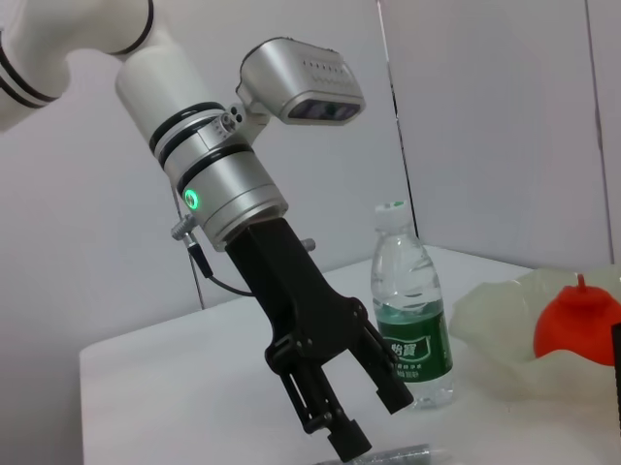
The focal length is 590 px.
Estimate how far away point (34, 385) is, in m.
0.86
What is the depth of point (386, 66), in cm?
100.0
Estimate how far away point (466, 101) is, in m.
0.86
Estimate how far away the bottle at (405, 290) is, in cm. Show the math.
Physical span ~ 17.8 cm
Endpoints: (391, 204), (425, 407)
Span in pixels = sqrt((425 - 391)**2 + (407 - 204)**2) = 206 px
Depth = focal length * physical span / span in pixels = 590 * 17.8 / 206 = 51.0 cm
